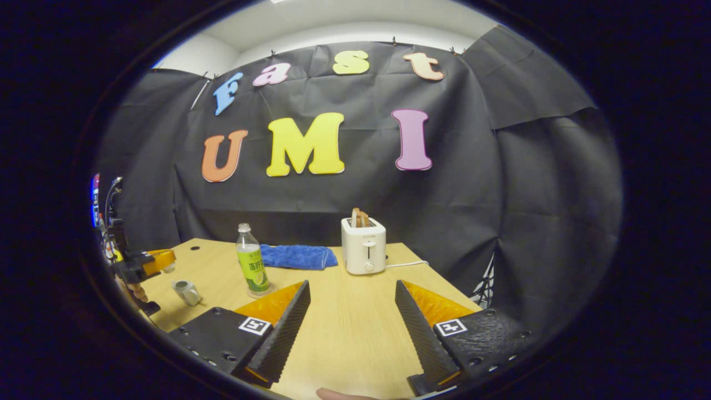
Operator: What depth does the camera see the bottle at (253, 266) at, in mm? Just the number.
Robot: 393
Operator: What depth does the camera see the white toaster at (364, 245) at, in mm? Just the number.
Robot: 547
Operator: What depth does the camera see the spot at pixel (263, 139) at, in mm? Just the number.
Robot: 778
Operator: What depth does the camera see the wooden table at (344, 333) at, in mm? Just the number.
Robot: 298
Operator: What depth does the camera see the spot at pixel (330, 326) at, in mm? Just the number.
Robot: 319
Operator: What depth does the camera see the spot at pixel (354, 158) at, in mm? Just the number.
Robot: 775
